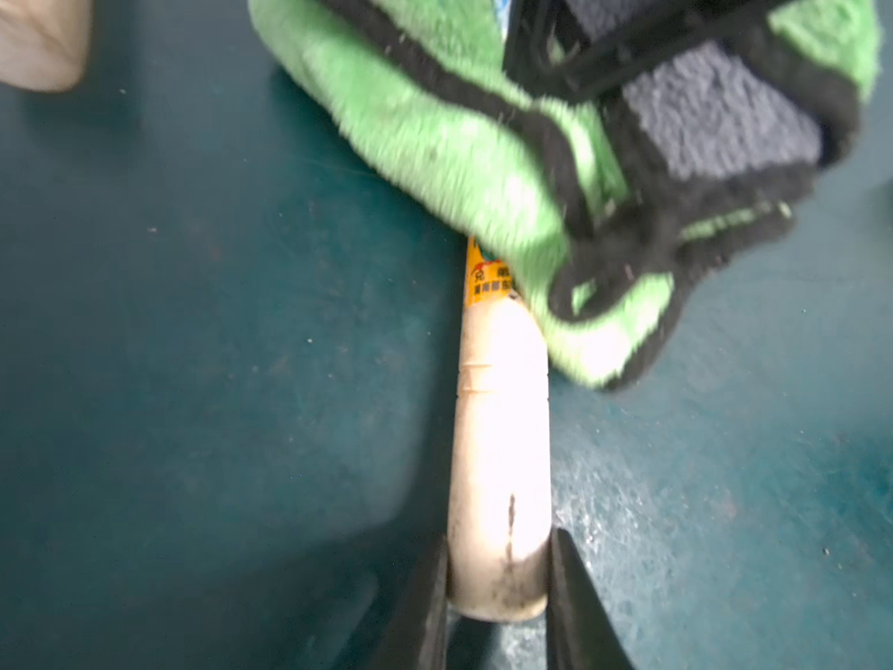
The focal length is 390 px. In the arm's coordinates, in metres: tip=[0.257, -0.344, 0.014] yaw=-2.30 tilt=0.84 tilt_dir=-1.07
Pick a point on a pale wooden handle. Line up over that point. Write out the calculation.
Pale wooden handle: pixel (502, 437)
Spot straight below the gripper: (496, 562)
Gap right in the picture ~ -0.005 m
Gap up in the picture ~ 0.026 m
Picture right, in the arm's axes = (cos(yaw), sin(yaw)) = (cos(-2.30), sin(-2.30)) = (-0.666, -0.746)
Picture up, in the arm's axes = (-sin(yaw), cos(yaw)) = (0.746, -0.666)
Move = gap right * picture right + gap up * picture up = -0.005 * (-0.666, -0.746) + 0.026 * (0.746, -0.666) = (0.023, -0.014) m
Goal = tip + move = (0.257, -0.344) + (0.023, -0.014) = (0.280, -0.358) m
Distance to move = sqrt(0.023**2 + (-0.014)**2) = 0.027 m
Lined up before the move (within 0.02 m)? 0.027 >= 0.02, so no
